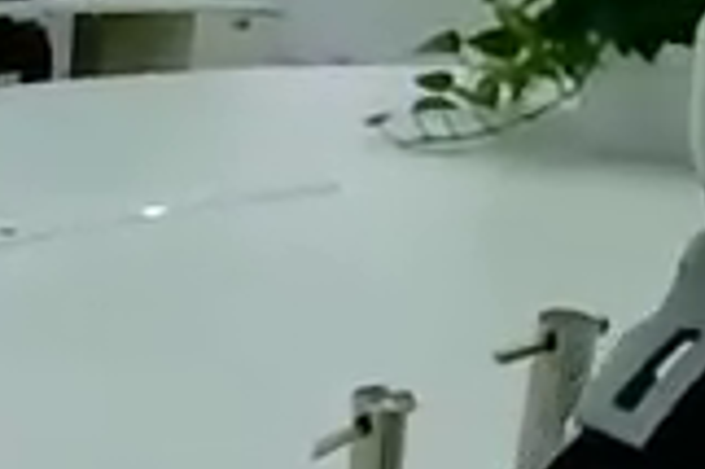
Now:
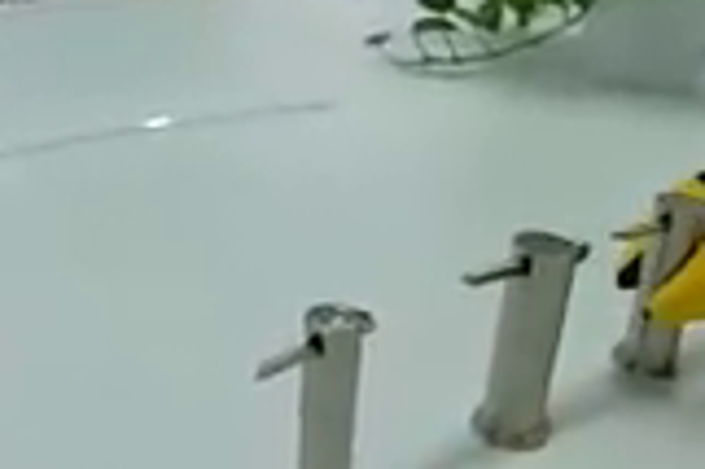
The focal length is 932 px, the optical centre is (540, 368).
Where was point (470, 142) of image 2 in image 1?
[476, 220]
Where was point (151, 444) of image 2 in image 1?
out of view
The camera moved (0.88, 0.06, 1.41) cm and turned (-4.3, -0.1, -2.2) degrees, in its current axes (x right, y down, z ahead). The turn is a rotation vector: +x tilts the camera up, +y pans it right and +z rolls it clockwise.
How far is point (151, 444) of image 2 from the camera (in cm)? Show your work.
Same point in image 1: out of view, so can't triangulate
Estimated depth ≈ 25.4 cm
